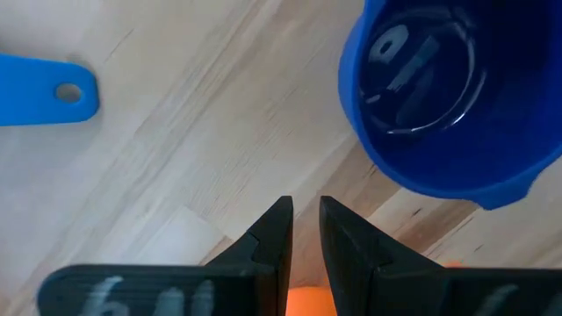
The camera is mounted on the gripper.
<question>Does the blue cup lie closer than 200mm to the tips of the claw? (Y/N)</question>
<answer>Y</answer>
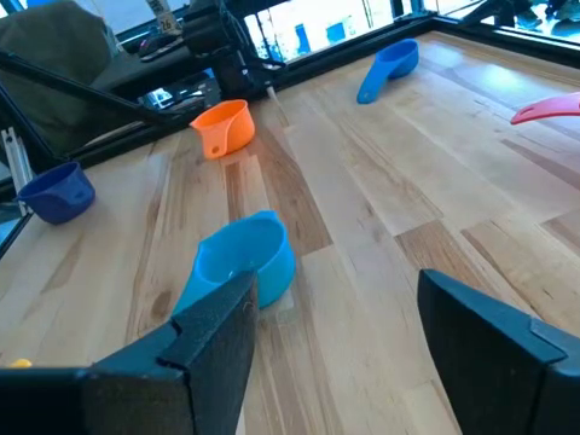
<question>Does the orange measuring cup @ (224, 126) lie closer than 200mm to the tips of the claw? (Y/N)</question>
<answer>N</answer>
